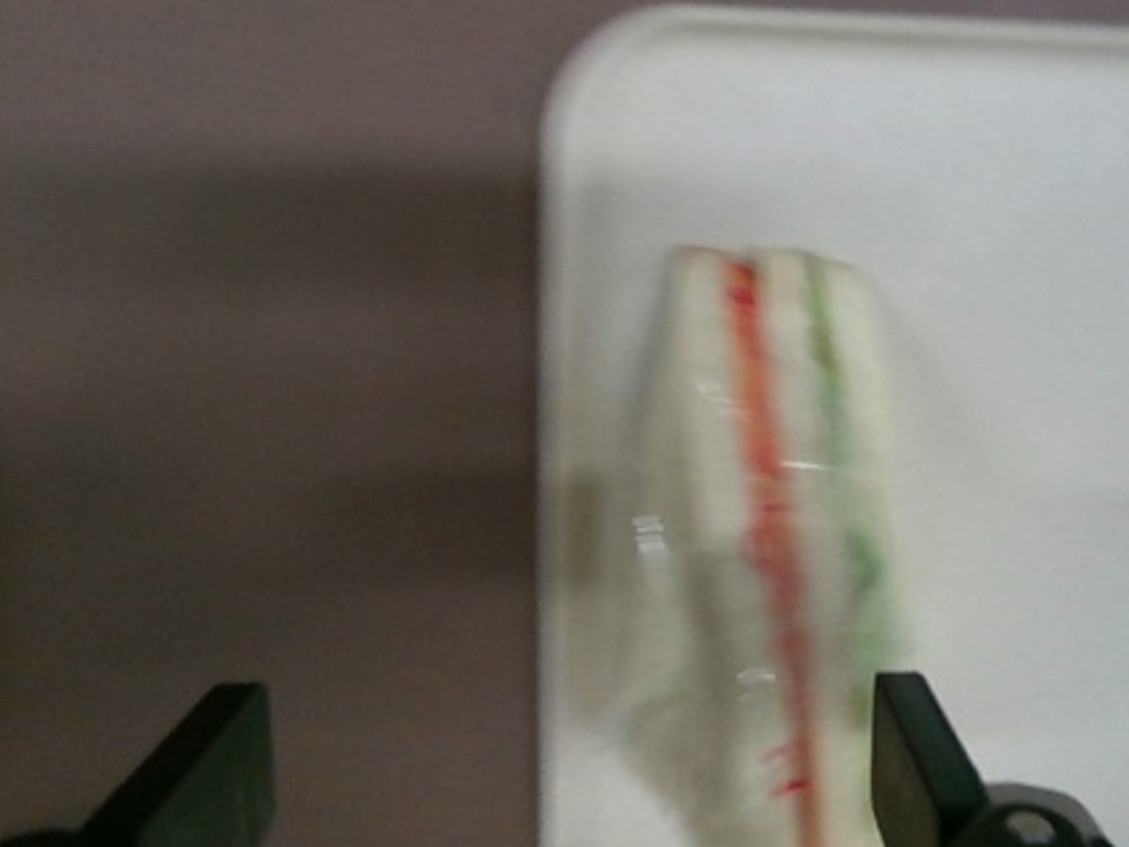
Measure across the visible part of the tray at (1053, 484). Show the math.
Physical size ≈ 21.6 cm
Endpoints: (1049, 784), (1060, 28)
Size in pixels = √((1060 − 1049)² + (784 − 28)²) = 756 px
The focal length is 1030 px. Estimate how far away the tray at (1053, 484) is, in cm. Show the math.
Distance from the camera = focal length × physical size / size in pixels = 1030 × 21.6 / 756 = 29.4 cm
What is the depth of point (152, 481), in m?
0.286
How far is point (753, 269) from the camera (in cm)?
26.6
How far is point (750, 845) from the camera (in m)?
0.212
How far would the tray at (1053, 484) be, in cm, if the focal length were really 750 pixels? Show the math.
Distance from the camera = focal length × physical size / size in pixels = 750 × 21.6 / 756 = 21.4 cm
